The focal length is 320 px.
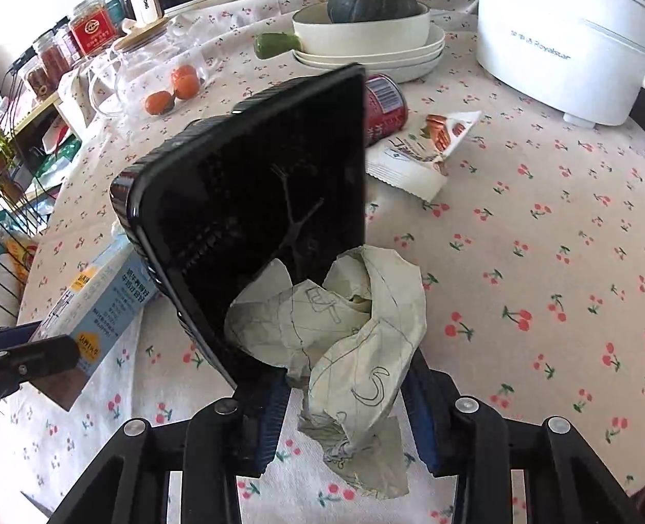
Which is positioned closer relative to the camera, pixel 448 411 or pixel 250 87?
pixel 448 411

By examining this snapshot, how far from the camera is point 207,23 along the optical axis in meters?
0.38

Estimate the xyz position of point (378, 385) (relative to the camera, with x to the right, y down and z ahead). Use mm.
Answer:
(15, 35, 83)

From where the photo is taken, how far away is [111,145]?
13.85 inches

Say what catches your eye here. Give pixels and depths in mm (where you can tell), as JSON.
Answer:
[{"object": "snack packet", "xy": [422, 151], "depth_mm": 215}, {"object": "black plastic tray", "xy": [252, 213]}]

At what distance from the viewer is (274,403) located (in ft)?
0.28

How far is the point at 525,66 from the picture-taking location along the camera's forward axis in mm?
224

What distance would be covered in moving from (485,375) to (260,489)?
0.418 ft

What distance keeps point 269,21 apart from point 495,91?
1.123ft

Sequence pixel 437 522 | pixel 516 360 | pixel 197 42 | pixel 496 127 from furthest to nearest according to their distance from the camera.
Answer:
pixel 197 42
pixel 496 127
pixel 516 360
pixel 437 522

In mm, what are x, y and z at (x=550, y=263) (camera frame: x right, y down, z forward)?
(139, 1, 157)

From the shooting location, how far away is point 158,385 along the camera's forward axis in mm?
168

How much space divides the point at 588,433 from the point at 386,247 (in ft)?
0.52

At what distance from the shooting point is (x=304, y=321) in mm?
90

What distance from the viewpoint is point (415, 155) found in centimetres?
21.0

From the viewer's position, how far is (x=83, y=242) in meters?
0.26

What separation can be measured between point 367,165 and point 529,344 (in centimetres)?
15.0

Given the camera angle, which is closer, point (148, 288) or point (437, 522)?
point (437, 522)
